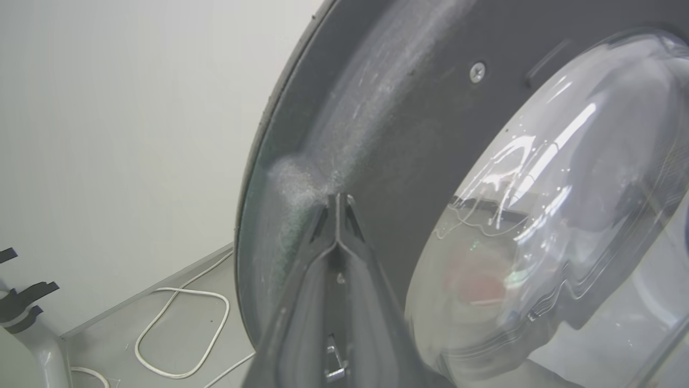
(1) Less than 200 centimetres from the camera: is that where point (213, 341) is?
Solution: yes
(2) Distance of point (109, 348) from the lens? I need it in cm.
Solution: 65.5 centimetres
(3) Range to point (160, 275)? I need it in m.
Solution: 0.762 metres
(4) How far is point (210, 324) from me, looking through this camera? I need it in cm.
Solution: 71.3 centimetres
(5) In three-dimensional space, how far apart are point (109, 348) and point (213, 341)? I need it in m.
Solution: 0.277 metres
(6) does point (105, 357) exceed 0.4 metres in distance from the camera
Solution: yes
